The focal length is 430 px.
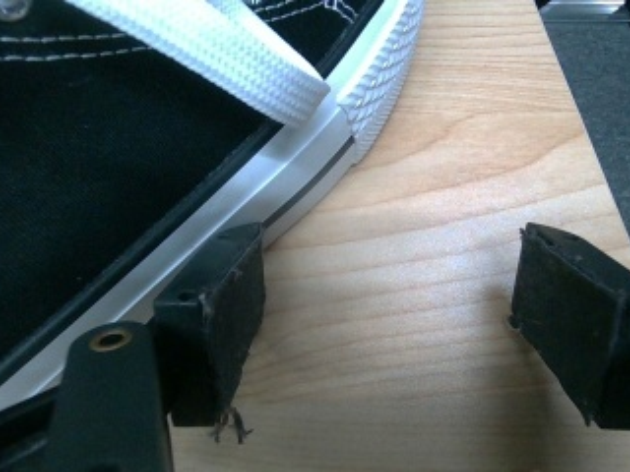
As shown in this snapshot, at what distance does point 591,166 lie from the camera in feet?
0.402

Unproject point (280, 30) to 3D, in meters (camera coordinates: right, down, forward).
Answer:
(-0.008, -0.047, 0.098)

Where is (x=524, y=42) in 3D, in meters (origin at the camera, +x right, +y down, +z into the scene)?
(0.077, -0.071, 0.150)

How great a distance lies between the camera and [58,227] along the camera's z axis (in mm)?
78

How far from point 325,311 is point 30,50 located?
7.7 cm

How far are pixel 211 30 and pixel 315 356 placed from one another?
0.072 meters

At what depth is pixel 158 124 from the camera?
84 millimetres

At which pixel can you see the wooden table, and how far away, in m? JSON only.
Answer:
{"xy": [443, 197], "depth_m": 0.121}

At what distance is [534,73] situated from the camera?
143mm

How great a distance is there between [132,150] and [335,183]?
5.5 centimetres

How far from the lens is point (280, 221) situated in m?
0.112

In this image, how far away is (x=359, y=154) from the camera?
0.394ft

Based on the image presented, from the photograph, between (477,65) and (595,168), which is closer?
(595,168)

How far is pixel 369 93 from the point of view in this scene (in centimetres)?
11.1

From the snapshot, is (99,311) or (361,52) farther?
(361,52)

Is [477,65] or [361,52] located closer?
[361,52]

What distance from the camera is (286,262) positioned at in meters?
0.114
